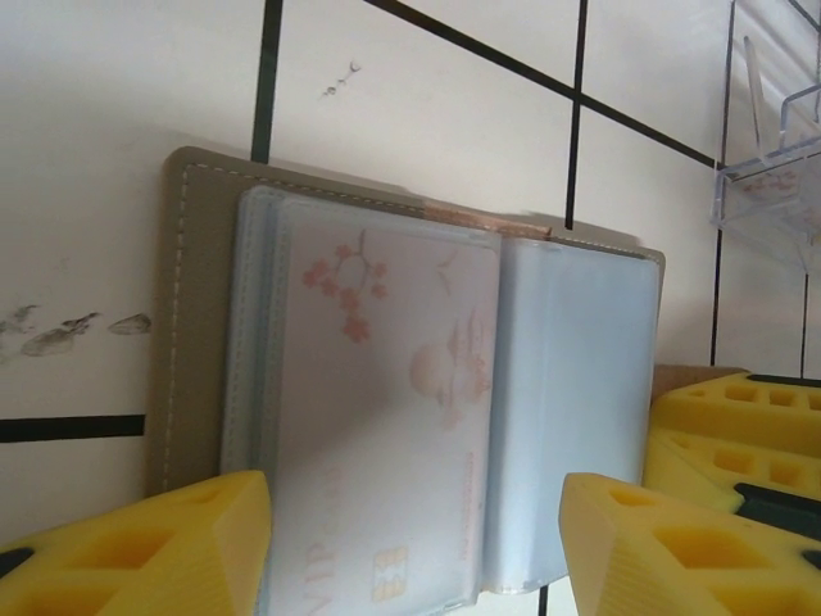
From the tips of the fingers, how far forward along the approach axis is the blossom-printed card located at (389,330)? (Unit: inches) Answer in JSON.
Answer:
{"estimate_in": 1.2}
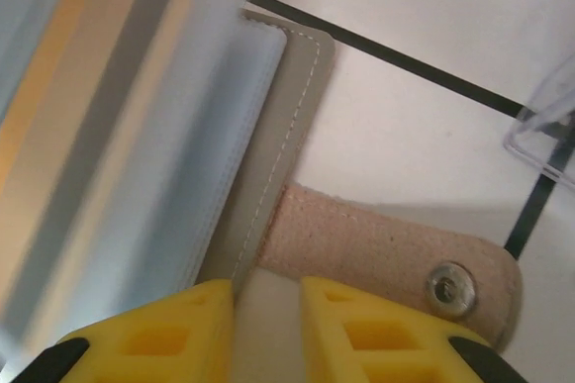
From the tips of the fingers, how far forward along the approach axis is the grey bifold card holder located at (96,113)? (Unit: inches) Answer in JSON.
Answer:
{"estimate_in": 0.8}
